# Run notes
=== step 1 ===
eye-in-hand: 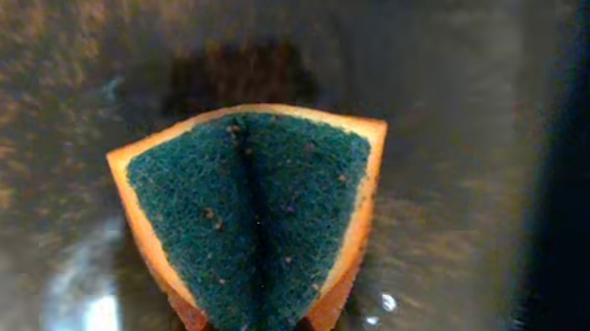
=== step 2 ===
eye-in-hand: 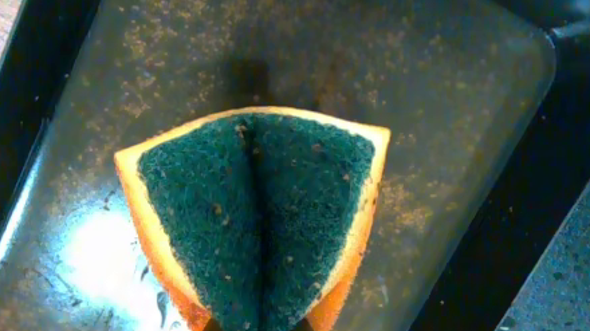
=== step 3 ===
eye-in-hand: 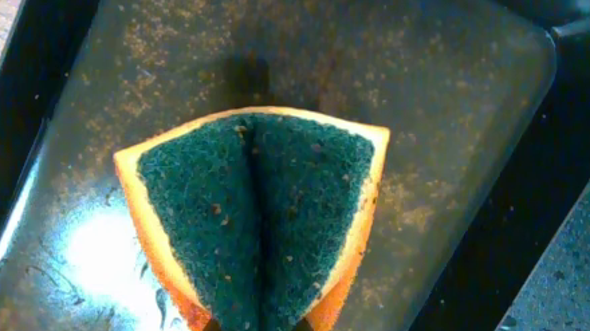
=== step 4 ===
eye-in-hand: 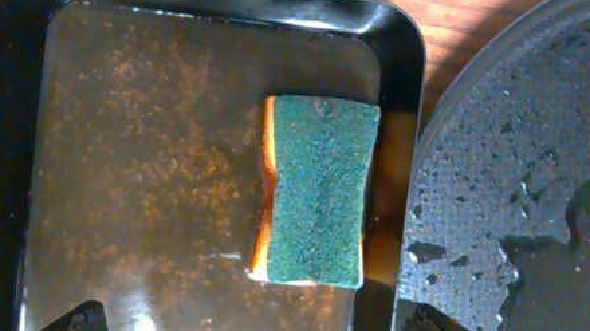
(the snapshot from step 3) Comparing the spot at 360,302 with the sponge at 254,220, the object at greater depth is the spot at 360,302.
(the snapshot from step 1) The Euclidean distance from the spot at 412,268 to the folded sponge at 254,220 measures 6 centimetres.
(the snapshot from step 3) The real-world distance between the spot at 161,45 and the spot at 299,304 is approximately 12 centimetres.
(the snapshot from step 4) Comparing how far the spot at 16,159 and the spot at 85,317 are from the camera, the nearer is the spot at 85,317.
